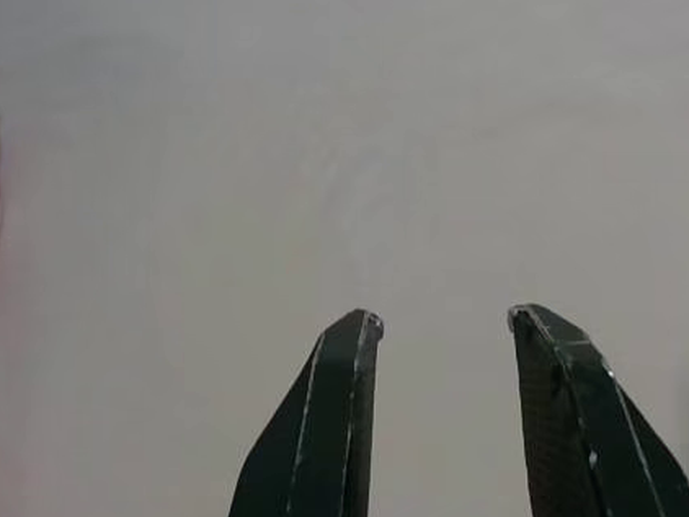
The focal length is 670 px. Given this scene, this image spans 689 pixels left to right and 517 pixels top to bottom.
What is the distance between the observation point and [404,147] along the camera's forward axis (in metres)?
0.501

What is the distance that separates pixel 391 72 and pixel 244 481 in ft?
1.689

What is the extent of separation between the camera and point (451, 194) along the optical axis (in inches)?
18.36

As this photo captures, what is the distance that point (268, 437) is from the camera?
3.07 inches

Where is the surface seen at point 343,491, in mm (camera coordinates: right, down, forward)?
(0, 24, 70)

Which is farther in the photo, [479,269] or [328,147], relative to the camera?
[328,147]

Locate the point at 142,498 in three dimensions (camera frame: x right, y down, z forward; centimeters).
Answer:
(-11.6, 13.9, 39.9)

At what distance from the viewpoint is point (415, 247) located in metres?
0.448

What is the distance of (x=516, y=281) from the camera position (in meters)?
0.416

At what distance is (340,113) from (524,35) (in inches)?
6.61

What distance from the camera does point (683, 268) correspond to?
1.306 feet

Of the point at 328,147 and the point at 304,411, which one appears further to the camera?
the point at 328,147

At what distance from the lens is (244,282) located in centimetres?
46.5

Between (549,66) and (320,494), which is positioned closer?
(320,494)

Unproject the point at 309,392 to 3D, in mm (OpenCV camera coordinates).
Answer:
(-4, 16, 83)

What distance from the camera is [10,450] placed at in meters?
0.443

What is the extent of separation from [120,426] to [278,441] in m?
0.385

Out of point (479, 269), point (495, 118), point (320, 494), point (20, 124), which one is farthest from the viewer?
point (20, 124)

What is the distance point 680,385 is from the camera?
361 millimetres

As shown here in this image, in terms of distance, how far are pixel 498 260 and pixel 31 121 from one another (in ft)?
1.455

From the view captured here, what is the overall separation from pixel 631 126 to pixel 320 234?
23.6 cm

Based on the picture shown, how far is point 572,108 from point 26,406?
433 millimetres

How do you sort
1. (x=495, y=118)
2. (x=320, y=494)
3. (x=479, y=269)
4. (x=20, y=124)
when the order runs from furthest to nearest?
(x=20, y=124) → (x=495, y=118) → (x=479, y=269) → (x=320, y=494)
